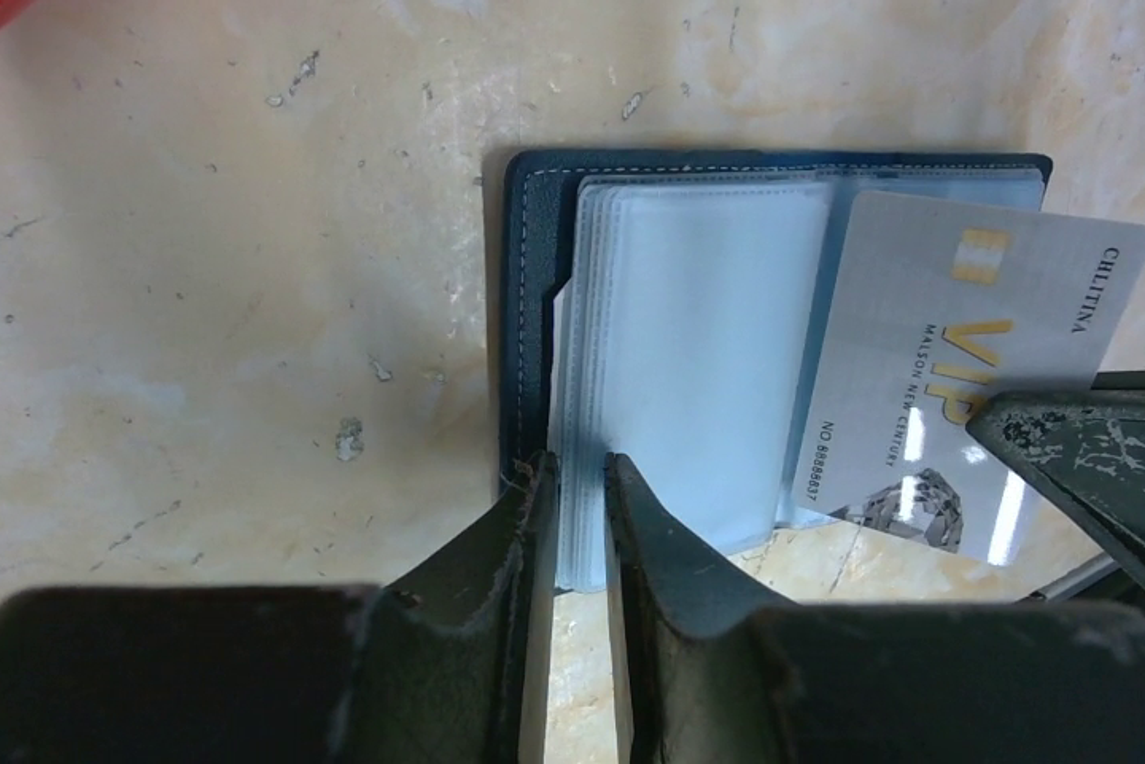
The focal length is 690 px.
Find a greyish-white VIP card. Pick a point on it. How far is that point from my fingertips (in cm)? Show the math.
Where the fingertips would meet: at (578, 471), depth: about 14.9 cm
Greyish-white VIP card: at (981, 290), depth: about 14.7 cm
Forward = object depth - fingertip depth = 14.7 - 14.9 = -0.2 cm
Right of the fingertips: about 8.7 cm
Down from the fingertips: about -3.9 cm
Total distance = sqrt(forward^2 + right^2 + down^2) = sqrt((-0.2)^2 + 8.7^2 + (-3.9)^2) = 9.5 cm
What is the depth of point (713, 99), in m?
0.144
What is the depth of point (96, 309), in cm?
10.7
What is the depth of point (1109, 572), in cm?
33.7
